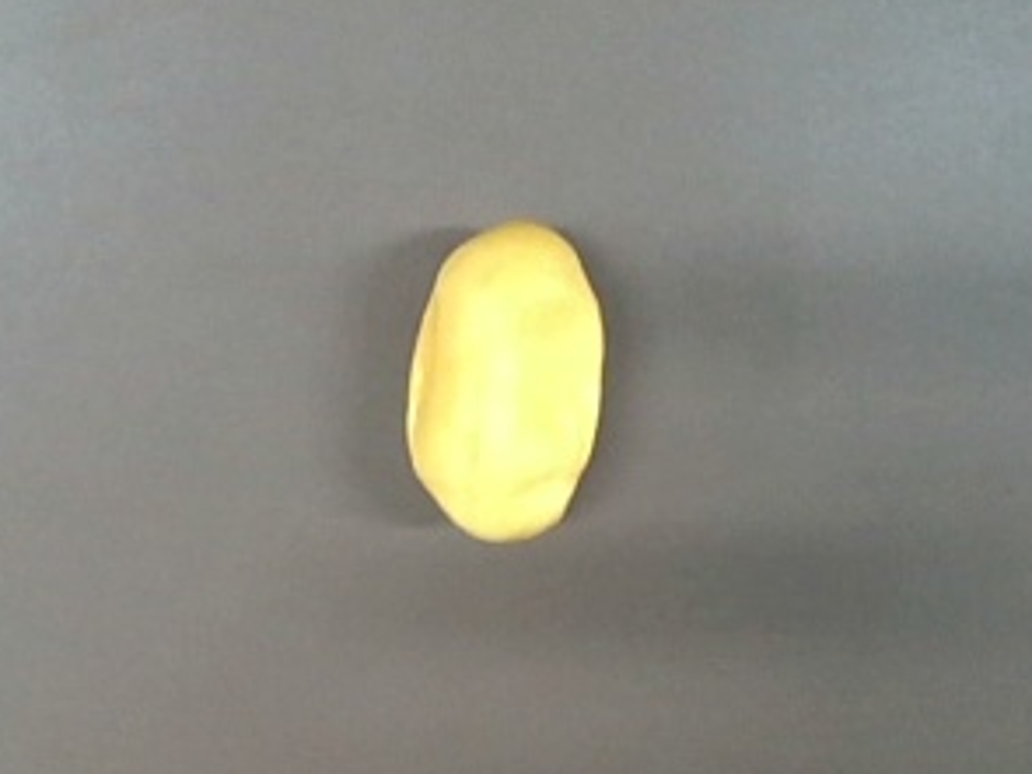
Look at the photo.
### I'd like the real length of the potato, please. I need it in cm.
9.1

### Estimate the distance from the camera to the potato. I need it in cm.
37.7

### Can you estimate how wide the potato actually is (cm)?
5.3

